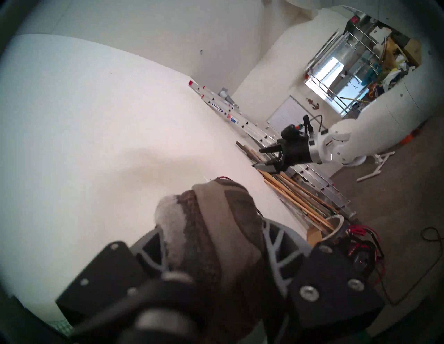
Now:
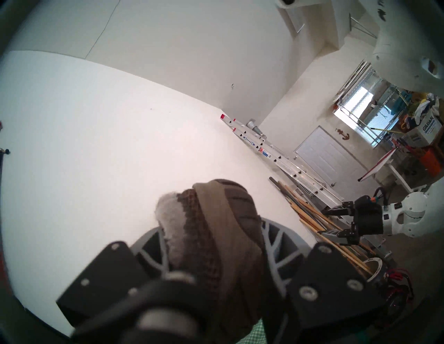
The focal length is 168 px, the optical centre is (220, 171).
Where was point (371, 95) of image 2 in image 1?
[342, 65]
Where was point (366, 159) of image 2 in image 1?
hidden
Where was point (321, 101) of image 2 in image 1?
[293, 71]
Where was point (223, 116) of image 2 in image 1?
[191, 82]
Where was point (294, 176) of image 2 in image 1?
[260, 141]
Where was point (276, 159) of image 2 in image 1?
[243, 125]
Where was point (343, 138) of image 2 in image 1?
[313, 108]
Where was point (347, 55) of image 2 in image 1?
[320, 26]
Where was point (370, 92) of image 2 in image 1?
[341, 62]
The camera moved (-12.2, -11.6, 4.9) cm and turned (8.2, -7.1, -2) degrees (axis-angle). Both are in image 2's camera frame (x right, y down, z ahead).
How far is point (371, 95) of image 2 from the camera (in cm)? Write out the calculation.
Same point in image 1: (342, 65)
Lens distortion: too large to triangulate
Depth: about 272.1 cm
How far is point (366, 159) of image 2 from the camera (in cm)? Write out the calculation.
Same point in image 1: hidden, so can't triangulate
Depth: about 310.5 cm
